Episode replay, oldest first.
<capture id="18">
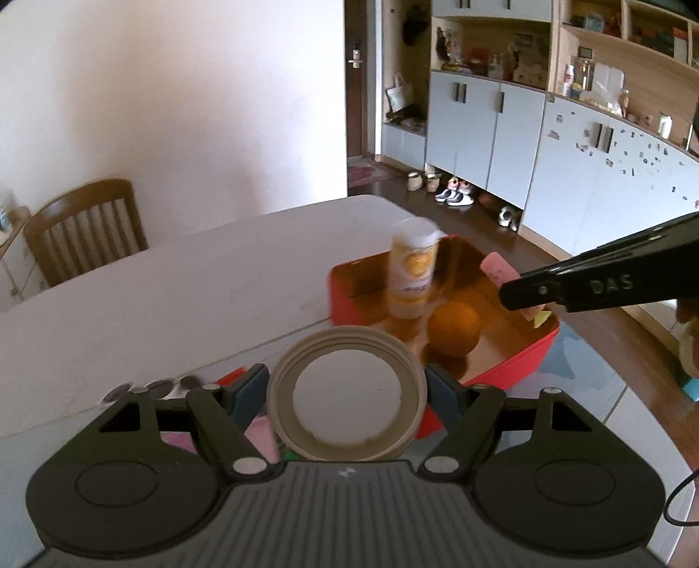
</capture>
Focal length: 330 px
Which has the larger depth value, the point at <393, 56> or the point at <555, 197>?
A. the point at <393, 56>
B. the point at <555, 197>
A
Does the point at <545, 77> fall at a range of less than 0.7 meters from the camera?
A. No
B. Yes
A
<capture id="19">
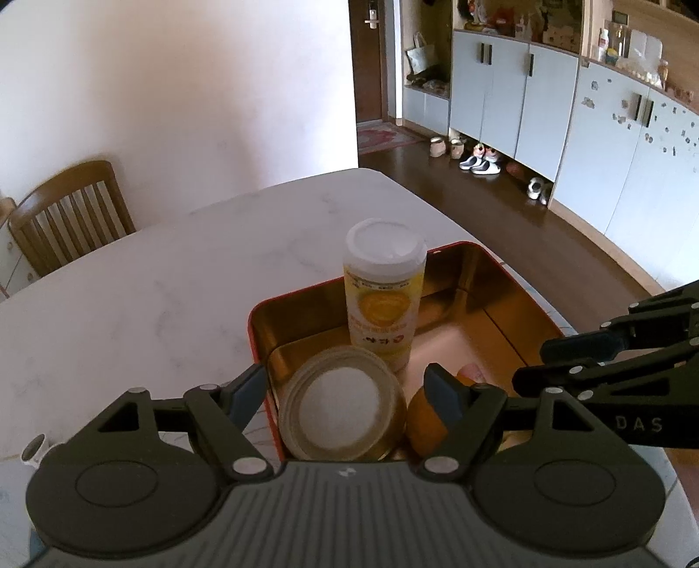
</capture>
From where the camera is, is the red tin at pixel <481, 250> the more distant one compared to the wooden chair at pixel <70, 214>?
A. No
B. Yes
A
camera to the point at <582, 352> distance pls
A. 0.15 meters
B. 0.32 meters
A
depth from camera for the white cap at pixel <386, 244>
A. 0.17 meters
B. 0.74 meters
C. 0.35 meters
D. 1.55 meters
A
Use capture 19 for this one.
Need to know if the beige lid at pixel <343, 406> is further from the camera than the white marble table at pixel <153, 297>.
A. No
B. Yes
A
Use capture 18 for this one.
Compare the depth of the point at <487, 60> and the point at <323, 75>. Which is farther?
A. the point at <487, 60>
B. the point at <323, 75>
A
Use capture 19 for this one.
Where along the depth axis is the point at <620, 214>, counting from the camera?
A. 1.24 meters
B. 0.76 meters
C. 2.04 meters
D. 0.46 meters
A
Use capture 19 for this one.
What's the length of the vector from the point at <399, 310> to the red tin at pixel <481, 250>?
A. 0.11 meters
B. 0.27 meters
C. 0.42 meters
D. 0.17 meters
A
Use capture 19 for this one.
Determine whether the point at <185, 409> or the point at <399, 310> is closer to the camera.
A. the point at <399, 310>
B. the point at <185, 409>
B
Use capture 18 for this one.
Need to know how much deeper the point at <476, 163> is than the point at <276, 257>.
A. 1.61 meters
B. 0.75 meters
A
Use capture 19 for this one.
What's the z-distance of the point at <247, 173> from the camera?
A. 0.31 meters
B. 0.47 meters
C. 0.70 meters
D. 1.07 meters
D
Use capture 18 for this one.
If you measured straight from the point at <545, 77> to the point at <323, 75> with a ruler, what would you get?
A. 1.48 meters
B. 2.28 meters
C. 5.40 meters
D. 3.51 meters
A
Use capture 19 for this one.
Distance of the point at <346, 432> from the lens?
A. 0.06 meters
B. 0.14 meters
B
